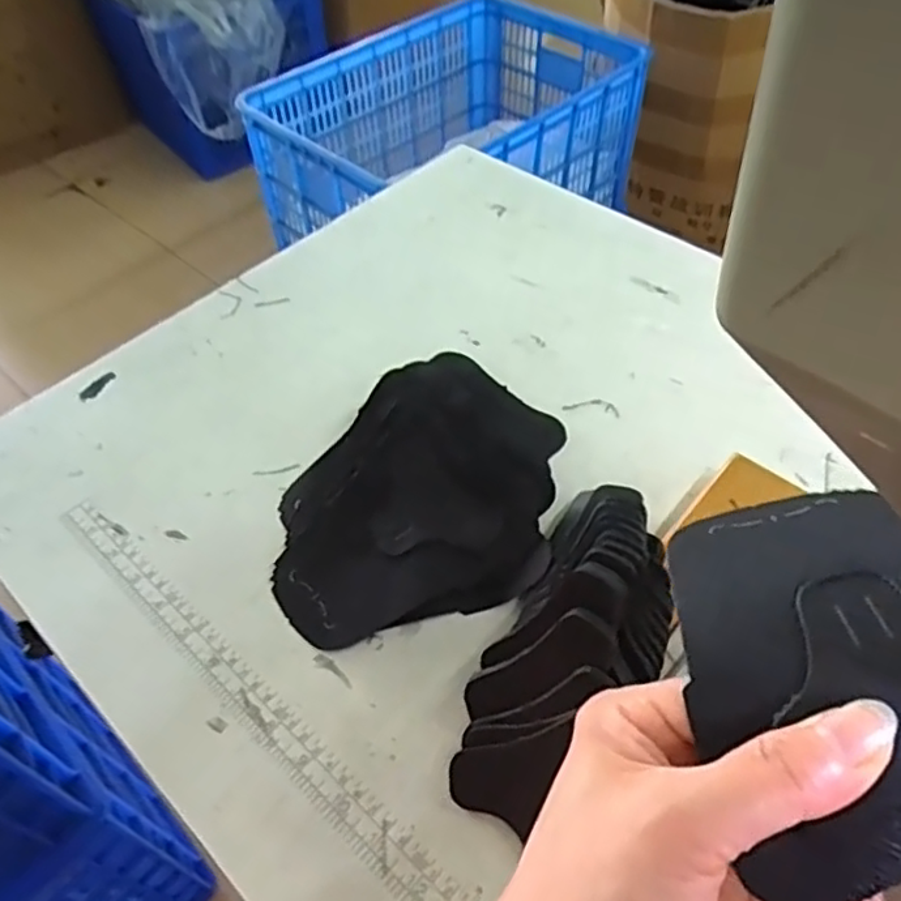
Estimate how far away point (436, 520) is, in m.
0.449
